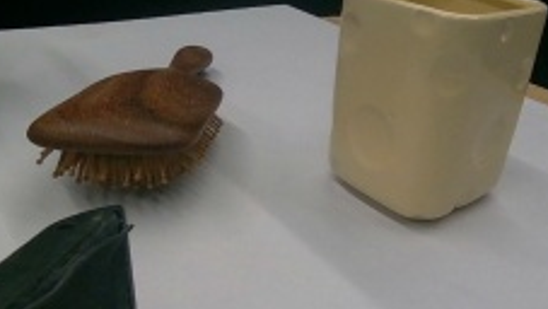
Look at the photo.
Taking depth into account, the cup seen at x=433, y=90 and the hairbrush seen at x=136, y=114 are 14.0 cm apart.
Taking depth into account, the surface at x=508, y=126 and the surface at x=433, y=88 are 6.5 cm apart.
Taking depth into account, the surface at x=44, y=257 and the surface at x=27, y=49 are 47.2 cm apart.
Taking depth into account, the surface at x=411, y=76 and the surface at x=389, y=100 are 1.8 cm apart.
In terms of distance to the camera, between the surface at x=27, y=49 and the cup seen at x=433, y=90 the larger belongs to the surface at x=27, y=49.
